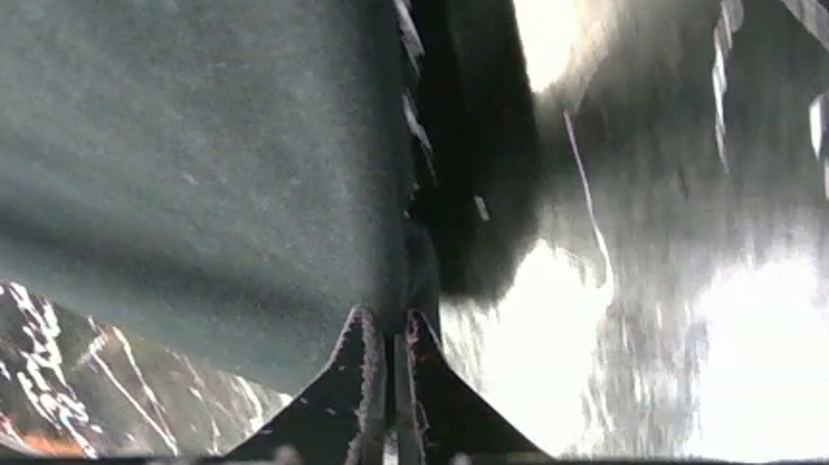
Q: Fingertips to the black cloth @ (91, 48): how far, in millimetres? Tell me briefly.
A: approx 89 millimeters
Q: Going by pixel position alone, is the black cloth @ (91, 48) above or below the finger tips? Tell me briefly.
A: The black cloth @ (91, 48) appears above the finger tips in the photo.
